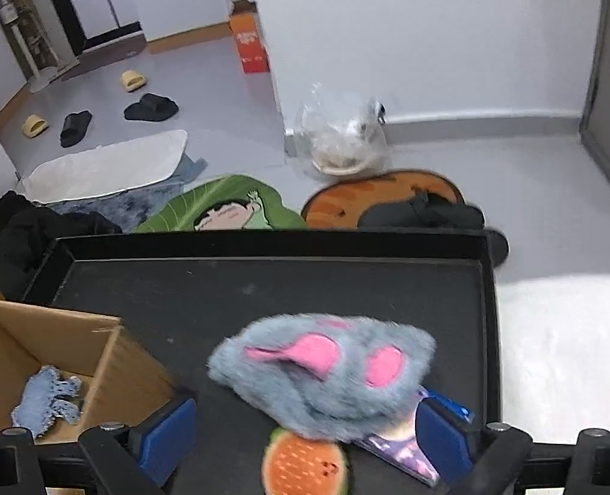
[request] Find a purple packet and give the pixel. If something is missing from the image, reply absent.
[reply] <404, 451>
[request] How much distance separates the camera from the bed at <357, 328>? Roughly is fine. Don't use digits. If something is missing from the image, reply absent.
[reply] absent
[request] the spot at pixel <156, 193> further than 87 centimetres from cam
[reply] yes
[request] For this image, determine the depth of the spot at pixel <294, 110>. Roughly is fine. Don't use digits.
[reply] one hundred seventeen centimetres
